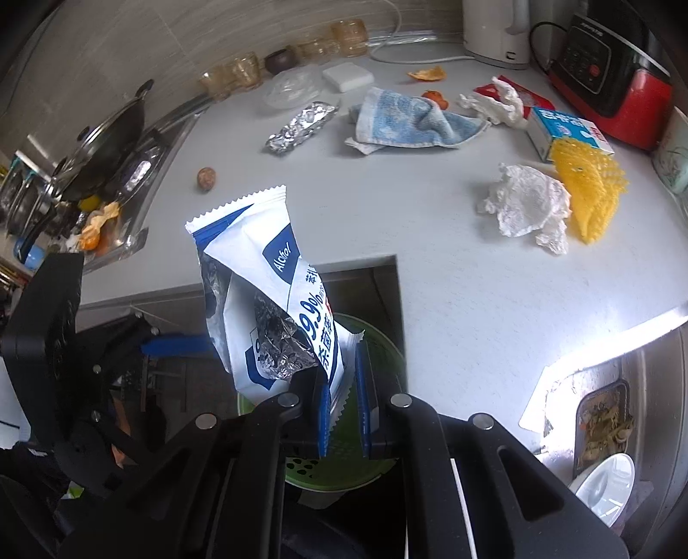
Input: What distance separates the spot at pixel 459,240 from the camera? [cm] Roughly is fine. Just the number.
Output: 21
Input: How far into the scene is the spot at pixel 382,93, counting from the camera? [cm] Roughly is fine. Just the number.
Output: 24
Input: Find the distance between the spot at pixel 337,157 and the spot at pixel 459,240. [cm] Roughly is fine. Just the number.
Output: 17
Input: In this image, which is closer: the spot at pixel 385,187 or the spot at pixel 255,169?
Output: spot at pixel 385,187
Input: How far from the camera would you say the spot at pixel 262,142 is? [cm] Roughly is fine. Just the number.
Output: 35
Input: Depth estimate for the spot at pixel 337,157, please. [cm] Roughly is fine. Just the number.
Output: 29
